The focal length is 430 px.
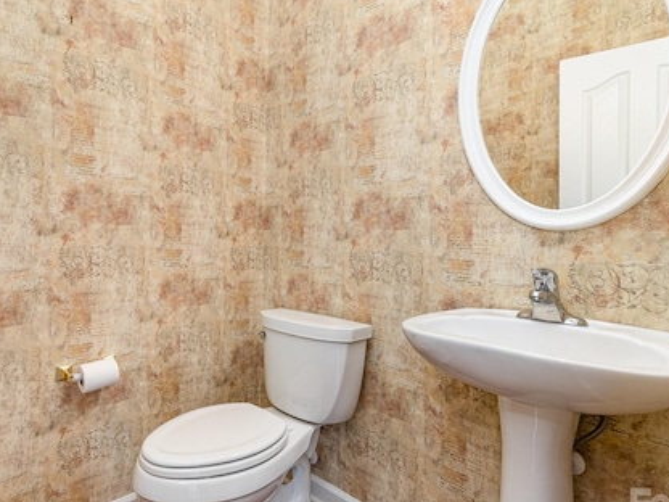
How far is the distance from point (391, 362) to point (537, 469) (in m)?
0.55

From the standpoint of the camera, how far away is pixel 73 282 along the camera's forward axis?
1.35 m

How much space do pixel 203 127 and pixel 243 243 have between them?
1.70ft

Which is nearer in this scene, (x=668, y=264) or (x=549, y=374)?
(x=549, y=374)

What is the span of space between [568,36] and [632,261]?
0.59 meters

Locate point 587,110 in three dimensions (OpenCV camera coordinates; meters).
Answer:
(0.62, -0.36, 1.16)

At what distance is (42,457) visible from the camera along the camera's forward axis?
1.31 meters

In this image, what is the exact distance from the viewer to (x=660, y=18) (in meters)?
1.06

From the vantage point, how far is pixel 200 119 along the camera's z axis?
169 centimetres

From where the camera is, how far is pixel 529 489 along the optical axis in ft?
3.56

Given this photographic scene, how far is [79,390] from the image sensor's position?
4.52 feet

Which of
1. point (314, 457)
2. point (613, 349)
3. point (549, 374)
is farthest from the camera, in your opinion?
point (314, 457)

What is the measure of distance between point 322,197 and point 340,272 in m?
0.31

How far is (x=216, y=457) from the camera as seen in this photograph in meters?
1.16

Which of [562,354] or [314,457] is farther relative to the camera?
[314,457]

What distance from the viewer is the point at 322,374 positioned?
59.4 inches

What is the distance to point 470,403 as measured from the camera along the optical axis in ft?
4.46

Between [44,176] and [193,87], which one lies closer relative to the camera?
[44,176]

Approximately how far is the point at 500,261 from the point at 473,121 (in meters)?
0.42

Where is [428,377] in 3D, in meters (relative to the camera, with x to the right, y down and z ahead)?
(0.29, 0.40, 1.45)

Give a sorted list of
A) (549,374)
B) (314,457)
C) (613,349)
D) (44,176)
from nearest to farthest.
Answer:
(549,374) < (613,349) < (44,176) < (314,457)

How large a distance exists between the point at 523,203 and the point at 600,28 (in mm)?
455

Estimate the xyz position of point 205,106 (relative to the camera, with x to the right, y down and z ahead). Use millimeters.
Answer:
(-541, -594, 1699)
